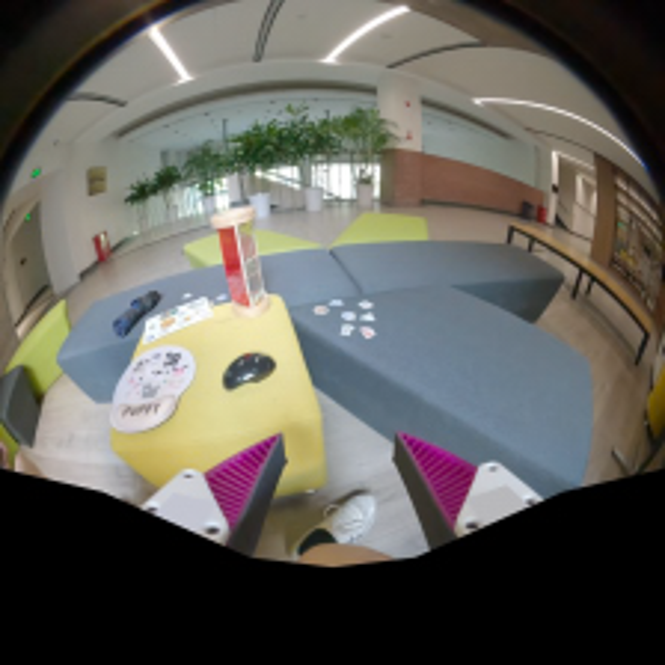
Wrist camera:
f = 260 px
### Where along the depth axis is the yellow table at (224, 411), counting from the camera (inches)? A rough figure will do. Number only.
15

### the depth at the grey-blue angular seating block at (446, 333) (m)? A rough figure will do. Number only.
0.61

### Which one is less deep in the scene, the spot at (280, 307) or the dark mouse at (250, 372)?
dark mouse at (250, 372)

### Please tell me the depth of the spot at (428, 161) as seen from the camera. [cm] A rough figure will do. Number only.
428

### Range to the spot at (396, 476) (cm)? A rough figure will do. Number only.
69

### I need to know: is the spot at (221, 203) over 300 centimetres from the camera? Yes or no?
Yes

